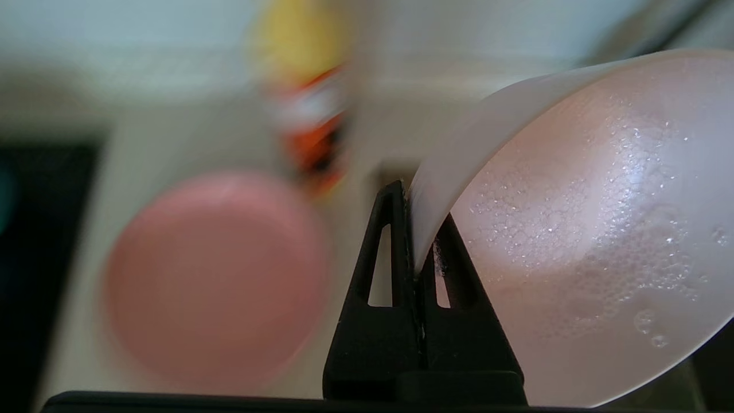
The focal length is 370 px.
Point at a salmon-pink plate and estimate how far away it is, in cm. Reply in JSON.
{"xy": [213, 276], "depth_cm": 35.9}
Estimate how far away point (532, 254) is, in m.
0.18
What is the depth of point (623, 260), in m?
0.17
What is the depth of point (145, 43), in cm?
39.6
